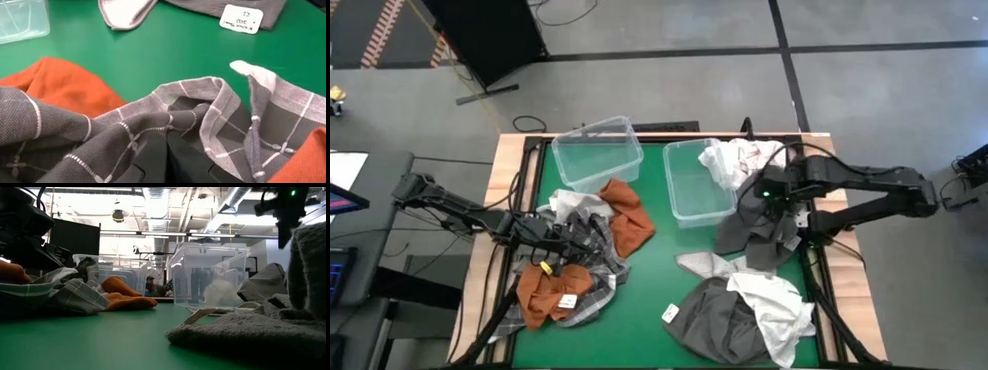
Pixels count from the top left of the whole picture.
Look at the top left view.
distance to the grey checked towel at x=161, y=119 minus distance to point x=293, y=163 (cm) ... 2.8
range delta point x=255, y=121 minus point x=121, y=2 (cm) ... -24.4
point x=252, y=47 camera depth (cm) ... 32.0
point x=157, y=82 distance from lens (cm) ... 26.4
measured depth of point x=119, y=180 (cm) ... 6.2
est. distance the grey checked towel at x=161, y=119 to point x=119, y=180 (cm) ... 9.4
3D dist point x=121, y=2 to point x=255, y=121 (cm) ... 31.6
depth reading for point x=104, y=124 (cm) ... 15.6
